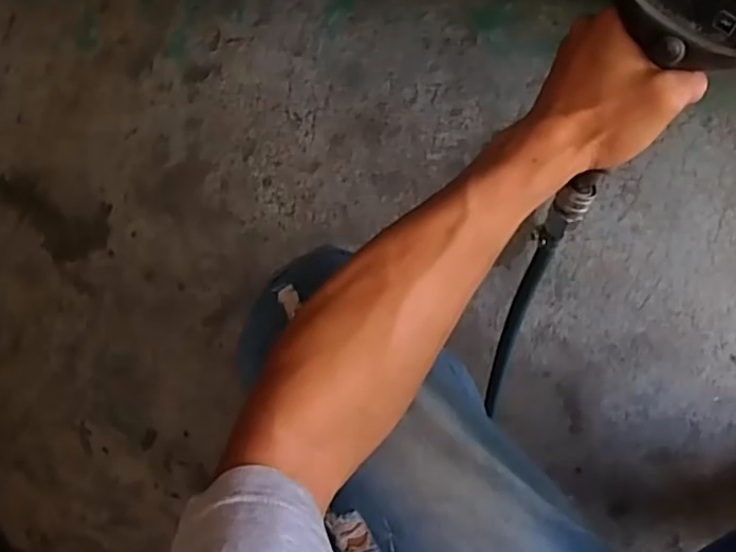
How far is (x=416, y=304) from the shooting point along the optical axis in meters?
0.34

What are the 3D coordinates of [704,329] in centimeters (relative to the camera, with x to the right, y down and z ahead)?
(36.3, 6.0, 63.6)

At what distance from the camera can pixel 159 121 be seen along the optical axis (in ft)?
2.39

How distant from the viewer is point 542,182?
0.35 metres

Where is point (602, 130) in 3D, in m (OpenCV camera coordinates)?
(0.127, -0.082, 0.336)

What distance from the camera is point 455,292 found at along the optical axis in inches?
13.95

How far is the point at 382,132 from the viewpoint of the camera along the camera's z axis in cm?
68.9

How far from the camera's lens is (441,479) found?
394mm

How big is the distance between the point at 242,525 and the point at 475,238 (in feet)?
0.62

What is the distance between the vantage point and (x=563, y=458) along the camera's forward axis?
0.67 metres

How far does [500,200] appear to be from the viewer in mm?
345

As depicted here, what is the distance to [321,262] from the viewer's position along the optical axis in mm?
443

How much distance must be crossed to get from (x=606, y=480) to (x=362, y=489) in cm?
39.1

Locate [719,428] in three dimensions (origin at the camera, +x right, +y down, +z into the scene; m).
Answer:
(0.387, 0.176, 0.639)
